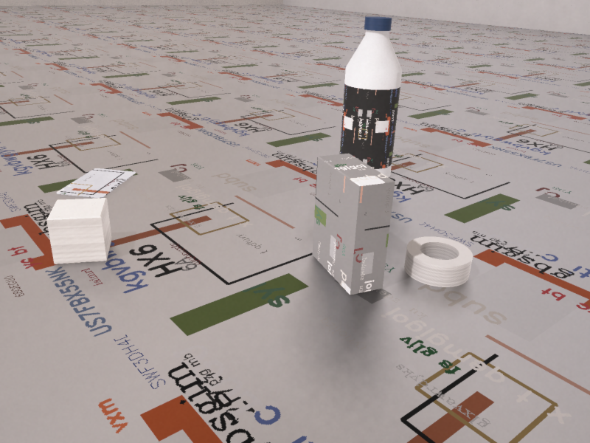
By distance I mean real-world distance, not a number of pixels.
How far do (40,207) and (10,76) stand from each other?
0.804m

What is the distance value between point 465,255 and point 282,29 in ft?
7.316

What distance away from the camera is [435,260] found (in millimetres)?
432

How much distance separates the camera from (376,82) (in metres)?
0.601

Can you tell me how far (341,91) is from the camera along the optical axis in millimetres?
1162

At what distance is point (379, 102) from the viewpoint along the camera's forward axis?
2.004 feet

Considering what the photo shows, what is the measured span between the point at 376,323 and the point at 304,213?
0.199 meters

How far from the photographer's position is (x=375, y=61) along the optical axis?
23.54 inches

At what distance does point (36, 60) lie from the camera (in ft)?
4.586

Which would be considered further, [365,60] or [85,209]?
[365,60]

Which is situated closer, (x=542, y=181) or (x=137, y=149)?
(x=542, y=181)

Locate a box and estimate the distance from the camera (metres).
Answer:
[352,221], 0.395 metres

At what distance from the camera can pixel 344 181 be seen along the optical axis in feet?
1.302

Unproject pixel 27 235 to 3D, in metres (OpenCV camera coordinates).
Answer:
(-0.243, 0.013, 0.488)

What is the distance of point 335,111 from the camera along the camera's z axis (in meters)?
0.987

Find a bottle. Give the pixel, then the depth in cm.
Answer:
(372,98), 60.9 cm

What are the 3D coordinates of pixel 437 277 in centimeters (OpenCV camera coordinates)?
(11.4, 4.5, 42.8)

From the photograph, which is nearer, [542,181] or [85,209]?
[85,209]

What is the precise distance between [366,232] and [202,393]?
164mm

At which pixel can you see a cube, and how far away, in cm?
[80, 230], 43.5 cm
